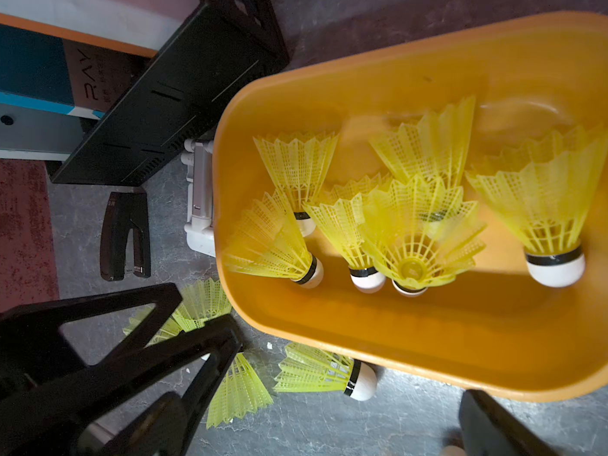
(1) Tell me the horizontal and vertical moves to align the end effector with the shuttlecock located at column 535, row 183. In centimetres, please.
Solution: right: 10.0cm, up: 5.0cm
(2) By how much, and which way, is the shallow orange-yellow plastic storage box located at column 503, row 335 off to the side of the gripper? In centimetres, please.
Solution: right: 11.4cm
(3) What is the forward (approach-axis) distance from the jaw tips to the shallow orange-yellow plastic storage box? In centimetres, please.
Solution: around 7.9cm
